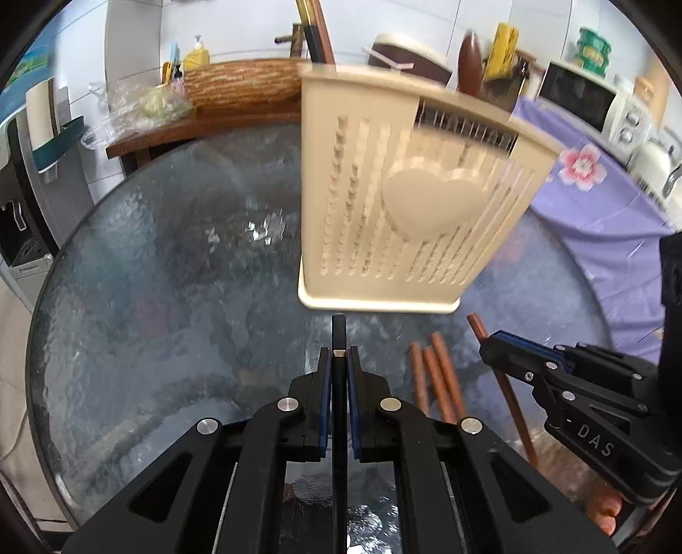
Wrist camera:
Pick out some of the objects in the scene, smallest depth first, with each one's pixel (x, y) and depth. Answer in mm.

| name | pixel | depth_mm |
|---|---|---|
| beige plastic utensil holder | [411, 186] | 116 |
| woven brown basket | [238, 84] | 452 |

